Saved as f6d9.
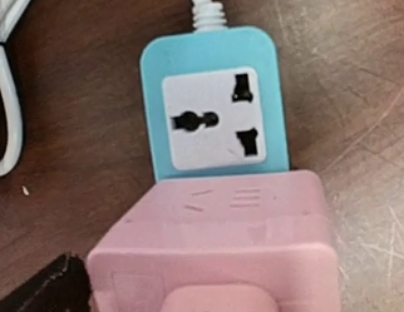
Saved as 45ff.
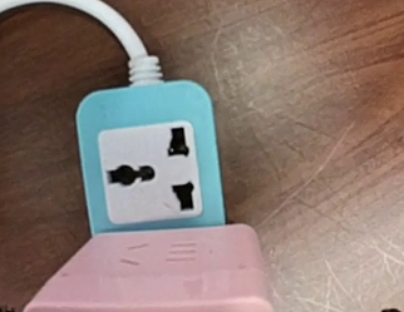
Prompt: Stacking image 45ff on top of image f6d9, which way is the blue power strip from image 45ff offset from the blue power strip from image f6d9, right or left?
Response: Left

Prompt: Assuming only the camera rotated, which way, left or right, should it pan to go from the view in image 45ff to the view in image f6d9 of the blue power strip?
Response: Left

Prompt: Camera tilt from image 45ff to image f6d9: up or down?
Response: Down

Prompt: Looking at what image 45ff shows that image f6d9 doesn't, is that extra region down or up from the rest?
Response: Up

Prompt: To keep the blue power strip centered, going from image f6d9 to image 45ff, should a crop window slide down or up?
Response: Down

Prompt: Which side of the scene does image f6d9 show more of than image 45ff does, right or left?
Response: Left

